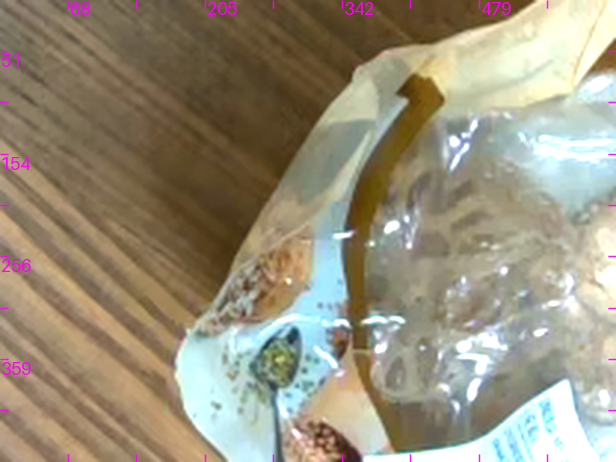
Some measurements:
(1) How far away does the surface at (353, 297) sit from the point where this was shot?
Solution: Roughly 16.2cm.
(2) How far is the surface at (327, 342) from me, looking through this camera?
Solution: Roughly 16.6cm.
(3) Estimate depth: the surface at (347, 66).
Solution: Roughly 18.7cm.
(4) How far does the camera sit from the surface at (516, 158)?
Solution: Roughly 16.4cm.
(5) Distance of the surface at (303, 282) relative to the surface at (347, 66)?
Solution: Roughly 4.8cm.
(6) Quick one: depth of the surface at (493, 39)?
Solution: Roughly 17.6cm.
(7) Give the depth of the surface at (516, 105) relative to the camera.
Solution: Roughly 16.9cm.
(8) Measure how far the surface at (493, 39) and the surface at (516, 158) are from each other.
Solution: Roughly 2.5cm.
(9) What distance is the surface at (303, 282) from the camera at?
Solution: Roughly 16.1cm.
